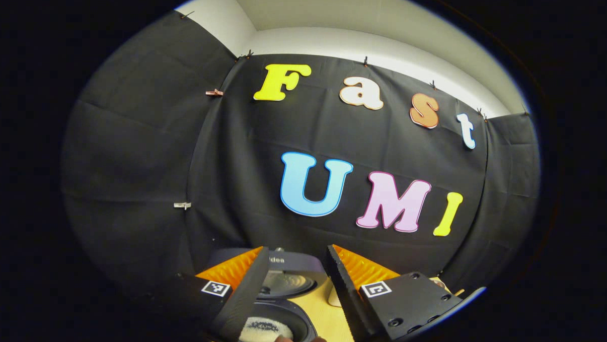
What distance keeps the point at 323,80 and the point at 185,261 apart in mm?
1469

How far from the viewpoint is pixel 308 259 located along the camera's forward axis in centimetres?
22.4

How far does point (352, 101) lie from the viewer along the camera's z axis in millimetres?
748

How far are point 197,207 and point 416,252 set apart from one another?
1.278 m

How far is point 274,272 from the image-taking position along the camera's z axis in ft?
0.617

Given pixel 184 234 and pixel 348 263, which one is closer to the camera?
pixel 348 263

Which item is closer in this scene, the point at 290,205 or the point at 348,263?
the point at 348,263

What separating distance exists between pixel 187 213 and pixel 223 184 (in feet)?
0.999

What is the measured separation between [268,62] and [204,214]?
1.149m

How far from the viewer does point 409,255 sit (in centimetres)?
63.6

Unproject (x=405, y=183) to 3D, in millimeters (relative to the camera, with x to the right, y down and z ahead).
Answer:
(495, 66, 679)

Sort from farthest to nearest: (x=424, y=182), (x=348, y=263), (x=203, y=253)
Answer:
(x=203, y=253) > (x=424, y=182) > (x=348, y=263)

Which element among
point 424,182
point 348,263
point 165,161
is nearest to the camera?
point 348,263

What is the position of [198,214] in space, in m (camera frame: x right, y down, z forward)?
(-0.597, 0.278, 0.754)

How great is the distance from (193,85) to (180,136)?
32.9 centimetres

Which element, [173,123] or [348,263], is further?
[173,123]

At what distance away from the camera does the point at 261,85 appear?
0.828m

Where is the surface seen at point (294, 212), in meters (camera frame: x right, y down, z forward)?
(-0.045, 0.225, 0.752)

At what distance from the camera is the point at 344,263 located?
0.337 feet

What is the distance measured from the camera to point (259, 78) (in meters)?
0.836

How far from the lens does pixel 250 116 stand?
0.817 m

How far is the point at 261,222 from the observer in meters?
0.759

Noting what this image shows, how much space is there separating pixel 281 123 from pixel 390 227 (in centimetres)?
81.1
